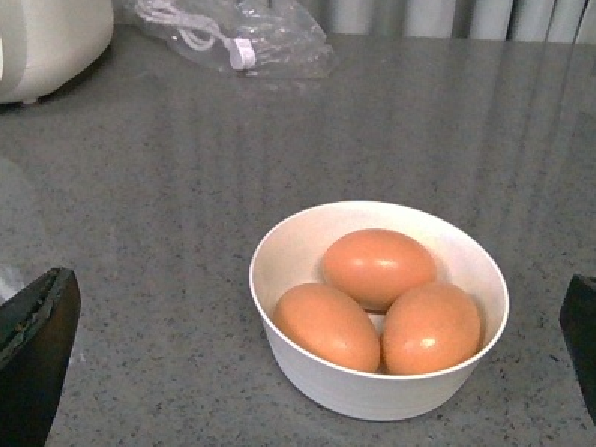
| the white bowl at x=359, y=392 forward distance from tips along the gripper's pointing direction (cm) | 8.8 |
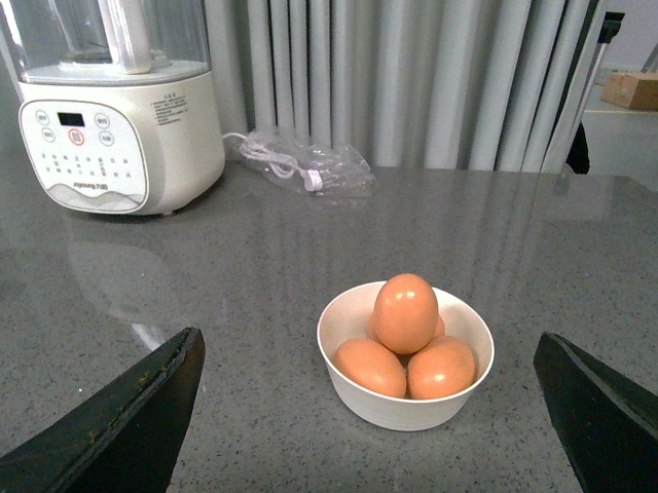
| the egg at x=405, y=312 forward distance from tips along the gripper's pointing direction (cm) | 13.0 |
